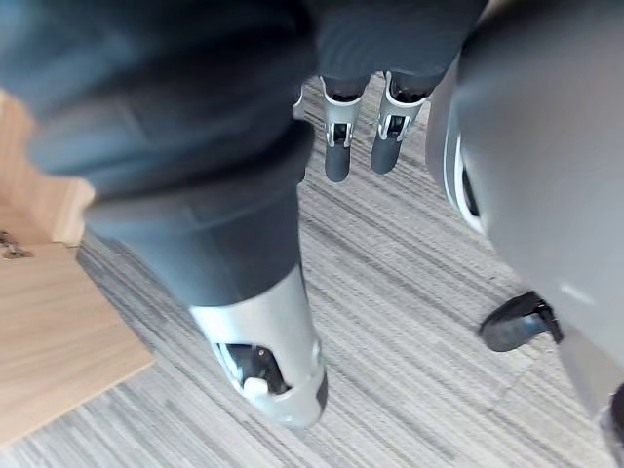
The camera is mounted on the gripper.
point (323, 58) distance to camera (inches): 2.5
point (185, 323) z distance from camera (inches): 29.5
point (521, 294) depth estimate (inches): 19.3
closest to lens, point (450, 436) or point (312, 330): point (312, 330)
point (296, 132) camera range (inches): 2.4
point (584, 188) camera range (inches): 2.5
3D dist point (323, 58) to point (450, 436) (inches): 27.0
